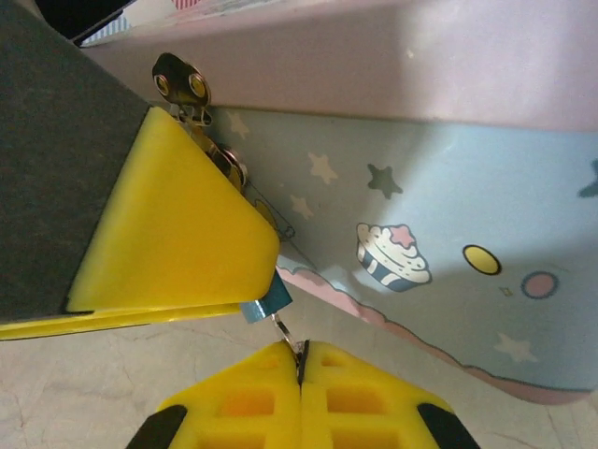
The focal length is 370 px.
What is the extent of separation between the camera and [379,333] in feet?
0.431

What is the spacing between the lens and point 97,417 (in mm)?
166

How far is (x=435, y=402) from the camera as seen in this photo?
0.210 ft

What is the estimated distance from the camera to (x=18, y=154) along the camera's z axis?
0.050m

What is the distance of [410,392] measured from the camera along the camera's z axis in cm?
6.7

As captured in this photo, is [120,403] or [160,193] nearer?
[160,193]

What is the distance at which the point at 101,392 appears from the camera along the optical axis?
17.4cm

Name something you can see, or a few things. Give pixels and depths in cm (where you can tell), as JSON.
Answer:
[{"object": "key", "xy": [288, 336]}, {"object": "padlock", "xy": [267, 308], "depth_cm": 8.7}, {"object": "desk", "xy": [113, 393], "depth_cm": 17.1}, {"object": "tin box", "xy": [449, 186]}]

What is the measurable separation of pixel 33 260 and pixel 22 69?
0.085ft

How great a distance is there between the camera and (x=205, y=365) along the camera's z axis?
0.157m

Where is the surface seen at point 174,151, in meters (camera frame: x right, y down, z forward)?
(-0.020, -0.013, 0.062)

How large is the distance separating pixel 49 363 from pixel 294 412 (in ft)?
0.670

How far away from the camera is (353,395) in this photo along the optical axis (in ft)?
0.238

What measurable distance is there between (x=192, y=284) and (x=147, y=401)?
12.3cm

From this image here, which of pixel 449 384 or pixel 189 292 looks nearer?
pixel 189 292

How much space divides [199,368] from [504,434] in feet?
0.375

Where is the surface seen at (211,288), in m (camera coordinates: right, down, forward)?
(-0.016, 0.012, 0.069)

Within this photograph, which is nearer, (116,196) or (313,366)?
(116,196)
